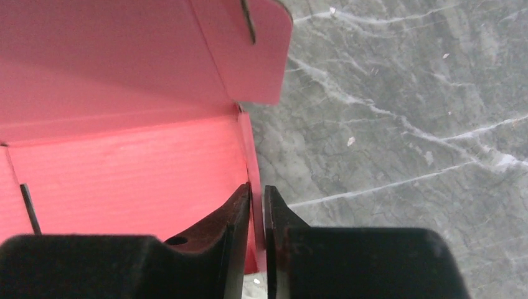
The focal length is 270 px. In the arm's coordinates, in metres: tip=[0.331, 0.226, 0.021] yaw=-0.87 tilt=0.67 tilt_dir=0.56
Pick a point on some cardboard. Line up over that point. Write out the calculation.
Cardboard: at (164, 136)
Going straight down, the gripper lands at: (256, 174)
Gap right in the image ~ -0.053 m
Gap up in the image ~ 0.024 m
Image right, in the arm's axes = (cos(yaw), sin(yaw)) = (cos(-0.87), sin(-0.87)) = (0.645, -0.764)
Image up, in the arm's axes = (-sin(yaw), cos(yaw)) = (0.764, 0.645)
Move = gap right * image right + gap up * image up = -0.053 * (0.645, -0.764) + 0.024 * (0.764, 0.645) = (-0.016, 0.056) m
Target = tip + move = (0.331, 0.226) + (-0.016, 0.056) = (0.315, 0.282) m
Length of the move = sqrt((-0.016)**2 + 0.056**2) = 0.058 m
Lined up before the move (within 0.02 m)? 0.058 >= 0.02, so no
